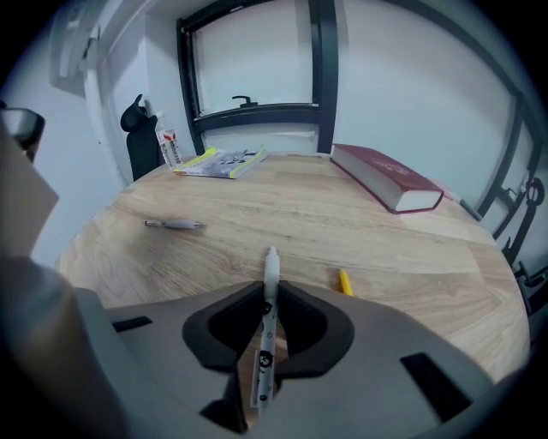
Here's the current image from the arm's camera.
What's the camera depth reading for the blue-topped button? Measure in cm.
no blue-topped button in view
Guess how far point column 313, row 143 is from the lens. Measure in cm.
70.4 centimeters
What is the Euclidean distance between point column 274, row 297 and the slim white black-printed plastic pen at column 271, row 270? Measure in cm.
2.8 centimeters
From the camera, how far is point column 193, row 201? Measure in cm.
22.9 centimeters
